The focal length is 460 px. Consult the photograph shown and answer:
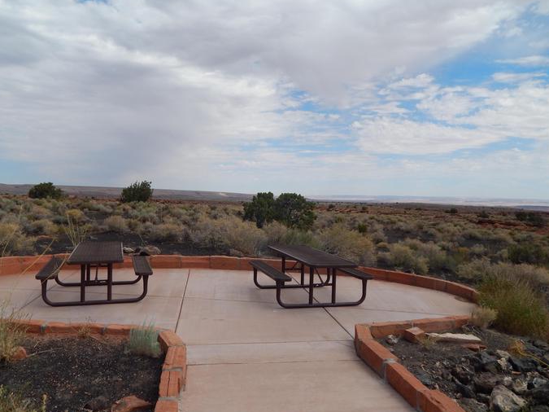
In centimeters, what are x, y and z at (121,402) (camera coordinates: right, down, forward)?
(-119, 152, 354)

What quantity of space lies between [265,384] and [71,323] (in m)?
2.40

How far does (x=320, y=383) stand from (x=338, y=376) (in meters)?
0.27

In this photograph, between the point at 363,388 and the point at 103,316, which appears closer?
the point at 363,388

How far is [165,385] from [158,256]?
5622 mm

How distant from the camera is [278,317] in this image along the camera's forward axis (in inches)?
244

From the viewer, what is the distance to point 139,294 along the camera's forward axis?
278 inches

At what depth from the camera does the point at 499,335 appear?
20.0 ft

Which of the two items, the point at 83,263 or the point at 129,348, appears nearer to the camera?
the point at 129,348

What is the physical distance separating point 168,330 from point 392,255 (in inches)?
347

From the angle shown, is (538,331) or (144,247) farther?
(144,247)

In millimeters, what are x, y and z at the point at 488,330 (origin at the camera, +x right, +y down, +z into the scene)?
(2885, 1685, 6185)

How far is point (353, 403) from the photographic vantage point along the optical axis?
152 inches

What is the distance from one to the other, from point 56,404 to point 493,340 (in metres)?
5.03

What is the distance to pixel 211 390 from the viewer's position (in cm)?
395

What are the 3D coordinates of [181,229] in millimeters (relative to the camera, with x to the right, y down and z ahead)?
(-2799, 703, 13793)

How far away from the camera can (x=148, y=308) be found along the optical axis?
20.6 ft

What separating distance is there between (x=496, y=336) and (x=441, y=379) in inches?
79.0

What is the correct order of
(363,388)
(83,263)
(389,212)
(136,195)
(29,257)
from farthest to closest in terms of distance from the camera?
1. (389,212)
2. (136,195)
3. (29,257)
4. (83,263)
5. (363,388)

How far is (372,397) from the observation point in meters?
3.97

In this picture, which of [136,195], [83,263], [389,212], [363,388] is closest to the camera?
[363,388]

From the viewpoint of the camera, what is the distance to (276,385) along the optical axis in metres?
4.11

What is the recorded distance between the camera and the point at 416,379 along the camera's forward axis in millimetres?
4078
